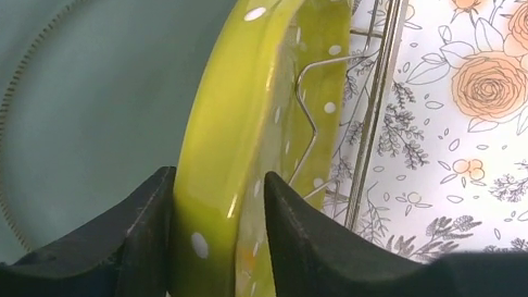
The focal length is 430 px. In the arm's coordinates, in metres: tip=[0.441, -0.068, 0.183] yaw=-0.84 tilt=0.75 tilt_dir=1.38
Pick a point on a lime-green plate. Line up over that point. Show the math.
Lime-green plate: pixel (249, 127)
Spot straight below the gripper: (309, 113)
Error right in the image ~ 0.018 m, ignoring height (the point only appears left of the landing spot because of the viewpoint)
Error up in the image ~ 0.025 m, ignoring height (the point only appears below the landing spot because of the viewpoint)
Image right, in the arm's axes = (cos(yaw), sin(yaw)) = (cos(-0.84), sin(-0.84)) = (0.667, -0.745)
Image up, in the arm's axes = (-sin(yaw), cos(yaw)) = (0.745, 0.667)
Move = error right * image right + error up * image up = 0.018 * (0.667, -0.745) + 0.025 * (0.745, 0.667) = (0.031, 0.003) m
Target = tip + move = (0.441, -0.068) + (0.031, 0.003) = (0.472, -0.065) m
Length of the move = sqrt(0.031**2 + 0.003**2) = 0.031 m
Lined up before the move (within 0.02 m)? 0.031 >= 0.02, so no
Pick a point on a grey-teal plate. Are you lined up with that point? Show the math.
Grey-teal plate: pixel (55, 94)
Spot straight below the gripper: (309, 113)
Error right in the image ~ -0.080 m
Error up in the image ~ 0.020 m
Image right, in the arm's axes = (cos(yaw), sin(yaw)) = (cos(-0.84), sin(-0.84)) = (0.667, -0.745)
Image up, in the arm's axes = (-sin(yaw), cos(yaw)) = (0.745, 0.667)
Move = error right * image right + error up * image up = -0.080 * (0.667, -0.745) + 0.020 * (0.745, 0.667) = (-0.038, 0.073) m
Target = tip + move = (0.441, -0.068) + (-0.038, 0.073) = (0.403, 0.005) m
Length of the move = sqrt((-0.038)**2 + 0.073**2) = 0.082 m
Lined up (within 0.02 m)? 0.082 >= 0.02, so no
